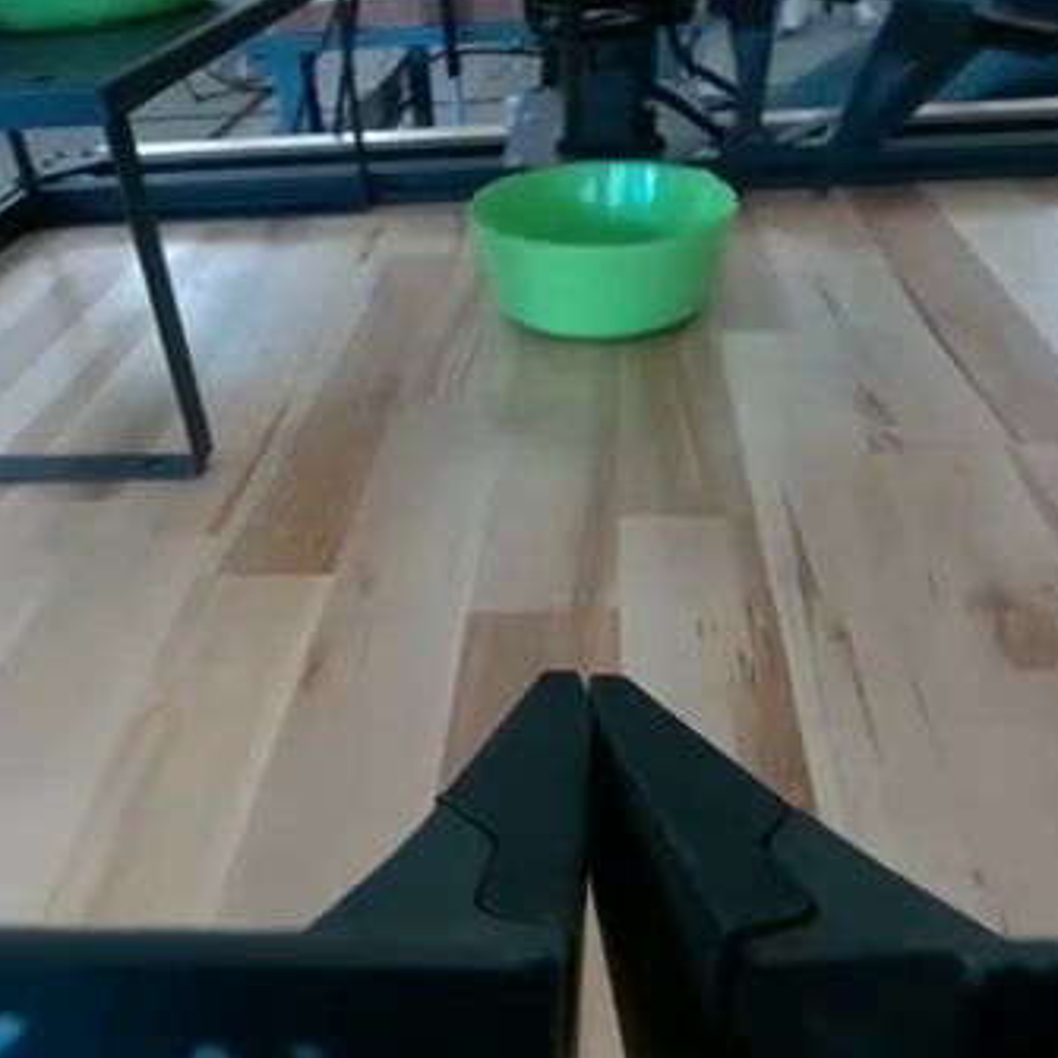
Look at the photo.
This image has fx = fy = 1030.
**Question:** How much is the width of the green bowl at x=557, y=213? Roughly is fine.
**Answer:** 4 in

